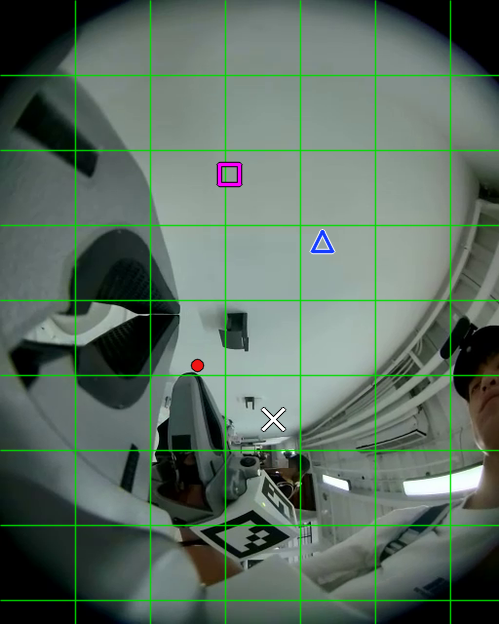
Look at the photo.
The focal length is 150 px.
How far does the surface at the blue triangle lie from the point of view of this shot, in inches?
19.8 inches

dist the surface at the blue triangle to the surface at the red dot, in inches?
41.9 inches

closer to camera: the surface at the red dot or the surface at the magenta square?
the surface at the magenta square

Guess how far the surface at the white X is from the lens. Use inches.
85.0 inches

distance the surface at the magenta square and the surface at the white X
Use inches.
115.2 inches

